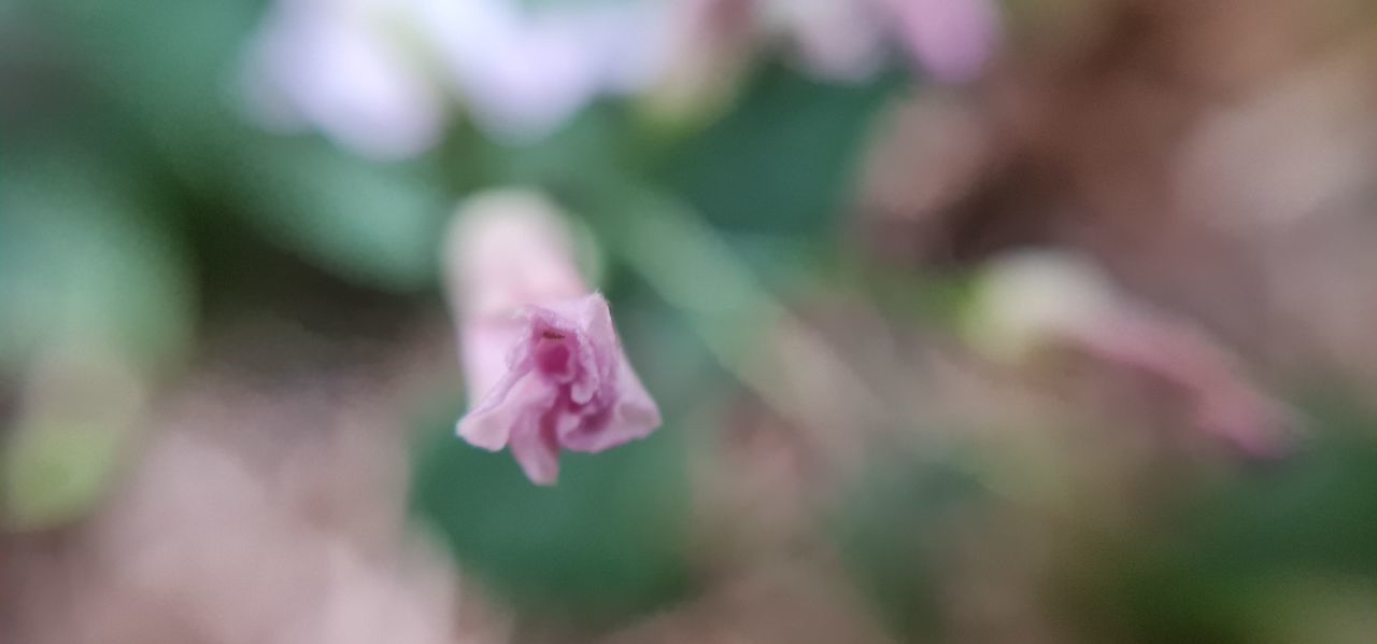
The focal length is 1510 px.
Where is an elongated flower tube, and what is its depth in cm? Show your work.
Position in the image: (537, 339)
Edge pixels: (482, 196), (579, 450)
Size in the image = √((579 − 482)² + (450 − 196)²) = 272 px
Real size ≈ 1.2 cm
Depth = focal length × real size ÷ size in the image = 1510 × 1.2 ÷ 272 = 6.7 cm
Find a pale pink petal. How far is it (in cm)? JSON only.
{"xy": [506, 409], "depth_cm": 6.4}
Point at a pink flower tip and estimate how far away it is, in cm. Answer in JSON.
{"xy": [559, 388], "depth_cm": 6.5}
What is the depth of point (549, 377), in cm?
6.5
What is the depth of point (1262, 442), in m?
0.097
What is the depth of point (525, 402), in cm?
6.5
